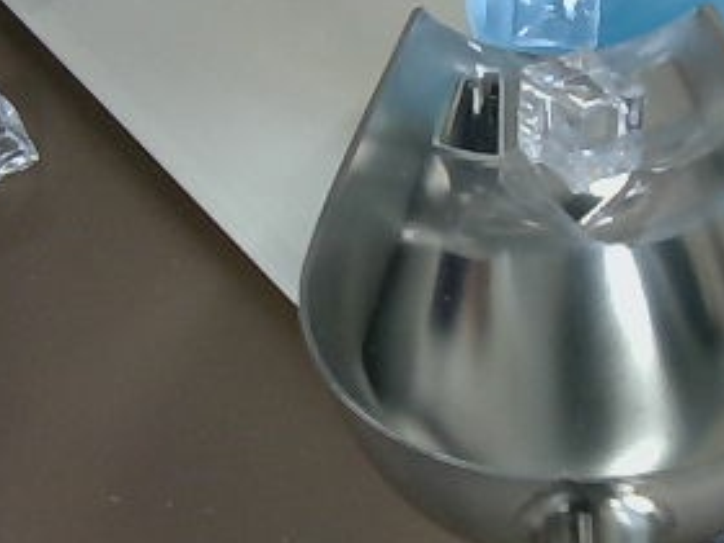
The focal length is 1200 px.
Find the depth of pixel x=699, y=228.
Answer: 17.2 centimetres
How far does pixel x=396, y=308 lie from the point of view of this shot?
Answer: 17.6 centimetres
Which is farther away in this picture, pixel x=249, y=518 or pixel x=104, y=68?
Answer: pixel x=104, y=68
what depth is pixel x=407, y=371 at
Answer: 17.0 centimetres
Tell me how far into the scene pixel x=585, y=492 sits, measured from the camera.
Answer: 14.7 centimetres
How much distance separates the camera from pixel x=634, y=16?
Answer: 33.1 centimetres
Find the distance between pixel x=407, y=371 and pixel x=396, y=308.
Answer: 1.1 centimetres
